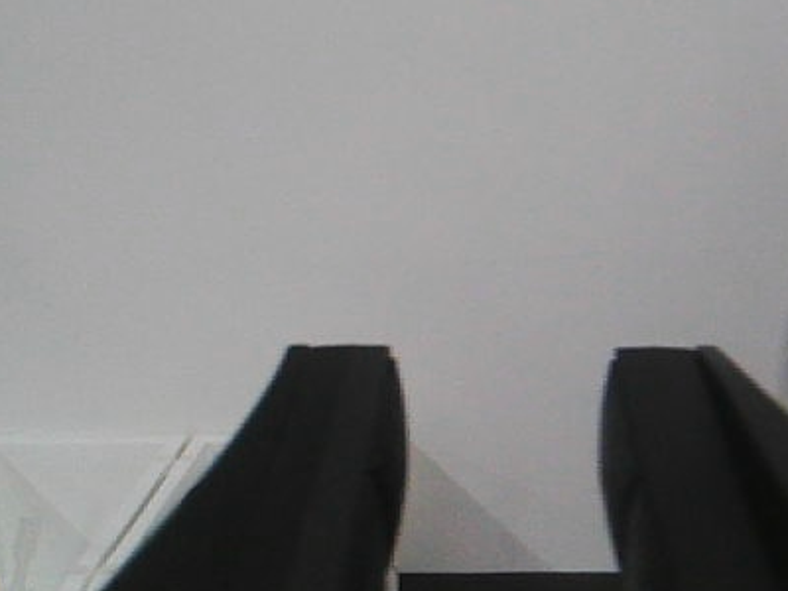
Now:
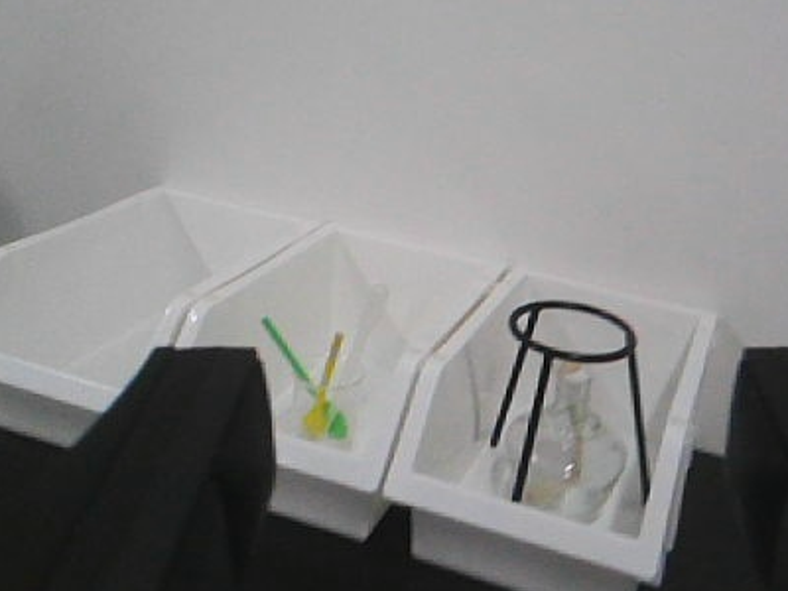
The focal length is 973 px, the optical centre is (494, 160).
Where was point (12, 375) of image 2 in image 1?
out of view
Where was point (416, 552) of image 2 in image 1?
out of view
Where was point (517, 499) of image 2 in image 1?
out of view
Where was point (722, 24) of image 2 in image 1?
[348, 162]
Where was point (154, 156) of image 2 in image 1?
out of view
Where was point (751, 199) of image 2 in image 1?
[409, 318]
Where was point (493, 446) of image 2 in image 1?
out of view
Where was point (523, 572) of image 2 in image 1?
out of view
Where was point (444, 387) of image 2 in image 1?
out of view
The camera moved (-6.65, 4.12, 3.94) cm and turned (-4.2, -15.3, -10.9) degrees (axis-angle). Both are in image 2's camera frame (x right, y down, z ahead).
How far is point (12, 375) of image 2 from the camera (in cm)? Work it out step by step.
Match in image 1: out of view, so can't triangulate
Depth ≈ 61.9 cm
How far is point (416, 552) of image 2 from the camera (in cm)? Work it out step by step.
Match in image 1: out of view, so can't triangulate
Depth ≈ 58.2 cm
